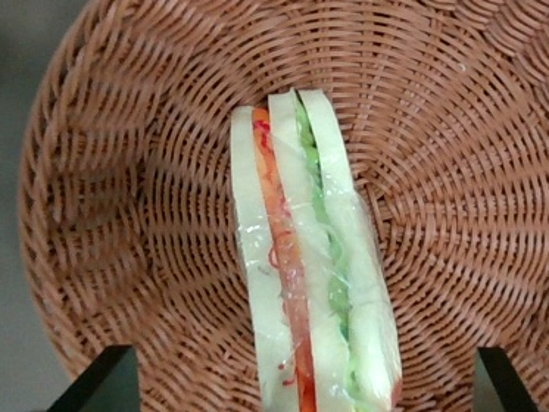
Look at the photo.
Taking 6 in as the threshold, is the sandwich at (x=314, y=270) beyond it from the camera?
Yes
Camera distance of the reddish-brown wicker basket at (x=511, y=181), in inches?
10.5
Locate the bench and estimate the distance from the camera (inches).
Not in this picture
